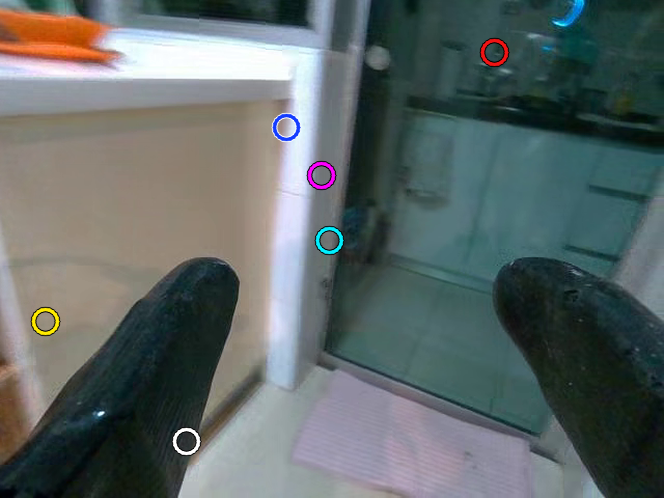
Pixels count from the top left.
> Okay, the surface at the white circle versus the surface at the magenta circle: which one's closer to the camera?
The surface at the white circle.
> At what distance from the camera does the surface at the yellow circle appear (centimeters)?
49.9 cm.
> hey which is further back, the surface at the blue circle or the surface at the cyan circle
The surface at the cyan circle.
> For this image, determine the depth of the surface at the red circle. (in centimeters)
89.6 cm.
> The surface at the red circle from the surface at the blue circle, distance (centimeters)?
47.7 cm.
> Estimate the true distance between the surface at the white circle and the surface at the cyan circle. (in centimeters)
93.6 cm.
